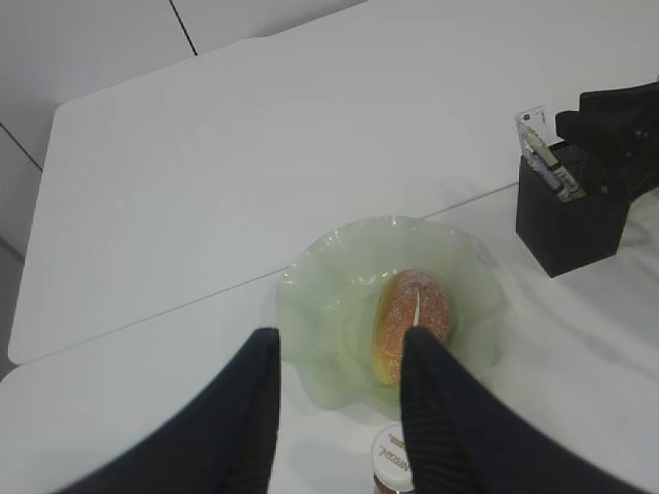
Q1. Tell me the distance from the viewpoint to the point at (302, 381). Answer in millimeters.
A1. 441

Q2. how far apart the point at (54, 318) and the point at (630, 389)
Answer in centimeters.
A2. 63.0

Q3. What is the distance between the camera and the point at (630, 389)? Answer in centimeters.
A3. 42.6

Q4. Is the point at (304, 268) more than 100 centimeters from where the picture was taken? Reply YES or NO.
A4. NO

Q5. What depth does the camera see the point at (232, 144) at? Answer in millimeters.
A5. 792

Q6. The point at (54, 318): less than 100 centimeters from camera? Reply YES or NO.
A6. YES

